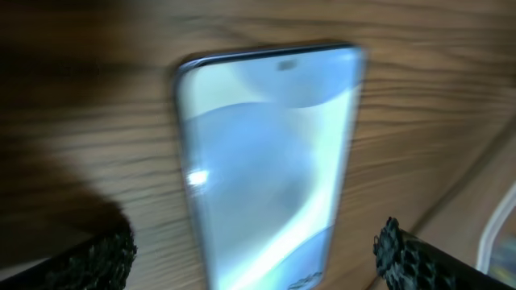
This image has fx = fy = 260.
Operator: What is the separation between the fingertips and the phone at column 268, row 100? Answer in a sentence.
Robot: I'd put it at 5 cm.
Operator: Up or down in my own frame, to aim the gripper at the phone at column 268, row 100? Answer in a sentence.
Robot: Shift up.
